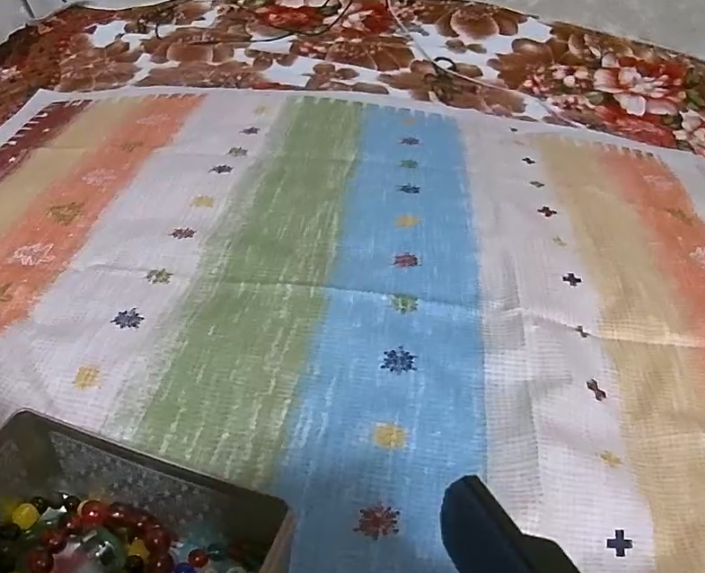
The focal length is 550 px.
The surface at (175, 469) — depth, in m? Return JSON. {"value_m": 0.212}
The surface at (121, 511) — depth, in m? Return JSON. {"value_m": 0.237}
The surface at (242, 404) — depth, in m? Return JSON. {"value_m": 0.322}
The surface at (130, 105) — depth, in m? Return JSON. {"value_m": 0.712}
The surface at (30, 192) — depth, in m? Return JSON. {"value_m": 0.518}
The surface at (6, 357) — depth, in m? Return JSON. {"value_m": 0.324}
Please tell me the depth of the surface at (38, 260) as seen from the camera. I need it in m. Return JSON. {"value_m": 0.422}
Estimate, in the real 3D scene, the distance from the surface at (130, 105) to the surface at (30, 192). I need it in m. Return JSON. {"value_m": 0.252}
